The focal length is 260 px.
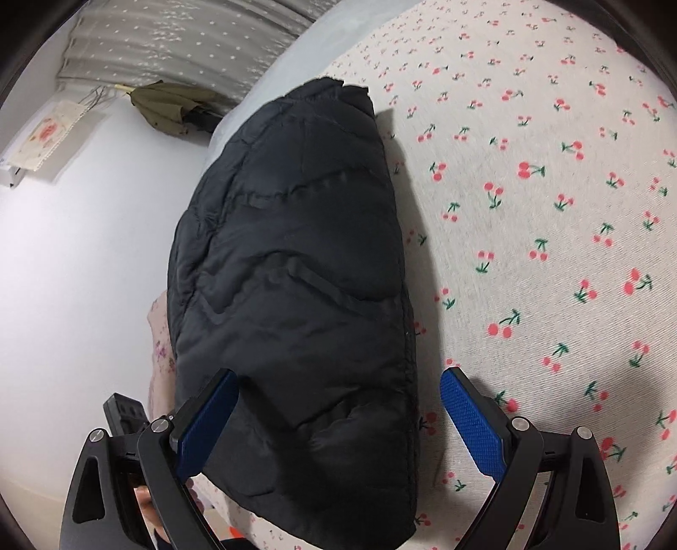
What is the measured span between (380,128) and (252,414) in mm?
261

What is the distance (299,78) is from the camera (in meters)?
0.468

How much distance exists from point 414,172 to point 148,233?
166.2 centimetres

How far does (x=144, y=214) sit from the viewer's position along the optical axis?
125.5 centimetres

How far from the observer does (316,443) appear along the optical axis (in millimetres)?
104

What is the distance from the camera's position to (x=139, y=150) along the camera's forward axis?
48.86 inches

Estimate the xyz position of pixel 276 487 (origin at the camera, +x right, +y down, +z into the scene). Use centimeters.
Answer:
(-3.1, 9.2, 9.8)

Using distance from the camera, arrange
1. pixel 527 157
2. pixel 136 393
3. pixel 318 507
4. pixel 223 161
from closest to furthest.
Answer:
pixel 318 507 < pixel 527 157 < pixel 223 161 < pixel 136 393

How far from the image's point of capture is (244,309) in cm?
13.4

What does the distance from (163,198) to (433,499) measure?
6.232 ft

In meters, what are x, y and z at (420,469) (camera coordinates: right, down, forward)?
(0.049, 0.108, 0.130)

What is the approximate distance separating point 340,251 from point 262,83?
46.75 inches

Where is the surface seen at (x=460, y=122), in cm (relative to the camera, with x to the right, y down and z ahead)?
(9.3, -13.4, 15.6)

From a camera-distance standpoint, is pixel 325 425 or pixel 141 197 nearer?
pixel 325 425

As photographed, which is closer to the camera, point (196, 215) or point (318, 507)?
point (318, 507)

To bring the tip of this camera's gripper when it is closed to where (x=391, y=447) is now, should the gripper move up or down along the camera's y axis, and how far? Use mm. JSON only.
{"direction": "down", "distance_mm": 32}

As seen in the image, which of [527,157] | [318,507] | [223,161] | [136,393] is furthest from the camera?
[136,393]

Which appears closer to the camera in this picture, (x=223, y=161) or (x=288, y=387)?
(x=288, y=387)

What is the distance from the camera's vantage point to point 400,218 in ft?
0.606

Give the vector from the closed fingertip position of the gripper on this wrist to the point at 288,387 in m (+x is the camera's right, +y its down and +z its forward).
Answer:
(-0.025, 0.007, -0.014)

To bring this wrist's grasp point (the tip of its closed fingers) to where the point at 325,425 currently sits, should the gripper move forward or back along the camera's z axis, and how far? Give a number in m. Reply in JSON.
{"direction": "back", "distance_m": 0.022}

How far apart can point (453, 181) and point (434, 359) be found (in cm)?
11.8

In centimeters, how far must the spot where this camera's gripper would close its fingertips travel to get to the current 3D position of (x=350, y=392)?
2.1

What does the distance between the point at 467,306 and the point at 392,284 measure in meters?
0.050

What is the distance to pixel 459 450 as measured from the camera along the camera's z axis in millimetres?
118

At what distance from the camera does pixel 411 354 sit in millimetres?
124

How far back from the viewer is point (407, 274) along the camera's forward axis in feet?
0.563
